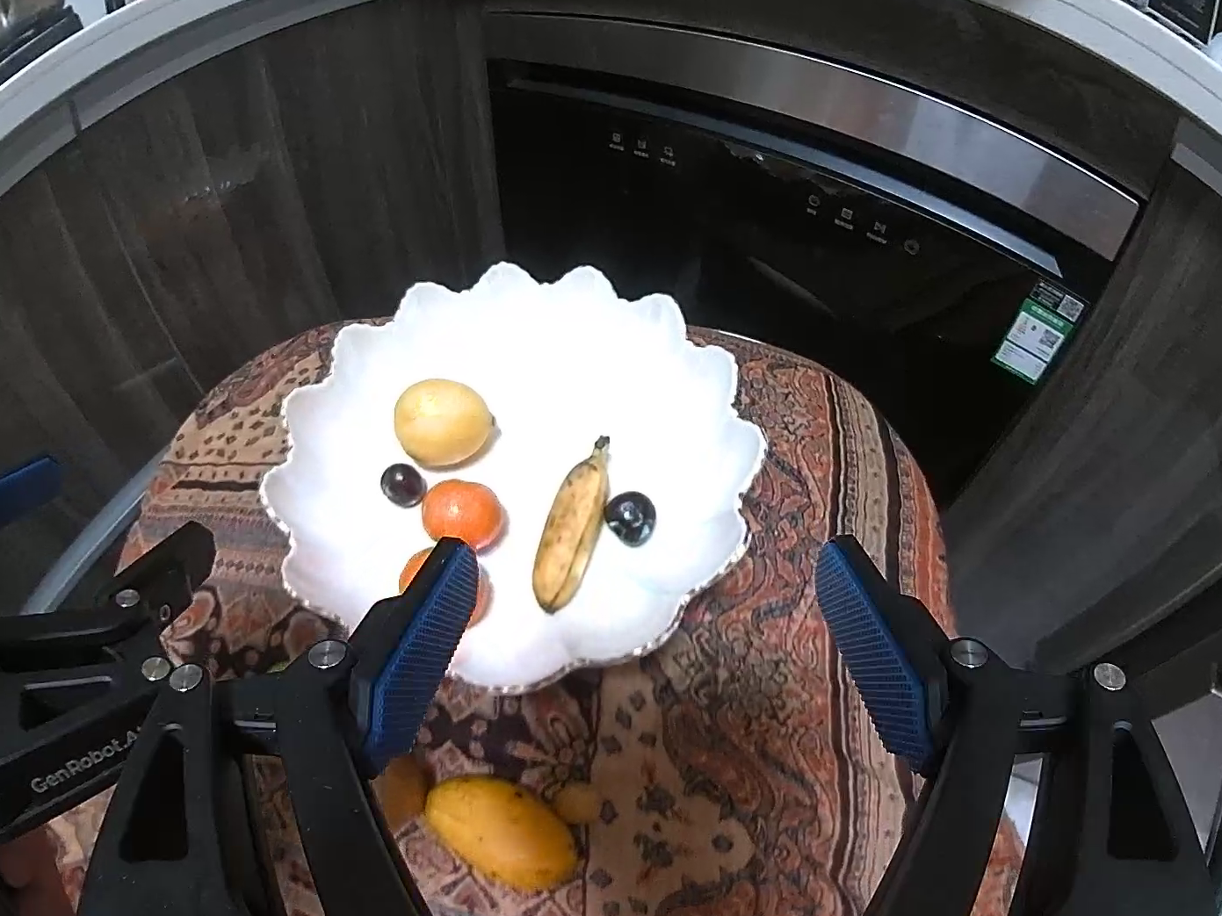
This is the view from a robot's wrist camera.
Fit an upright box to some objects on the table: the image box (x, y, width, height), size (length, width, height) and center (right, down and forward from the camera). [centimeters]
- yellow mango: [394, 379, 101, 89]; [5.8, 3.7, 5.6]; [-10.2, -1.3, 32.8] cm

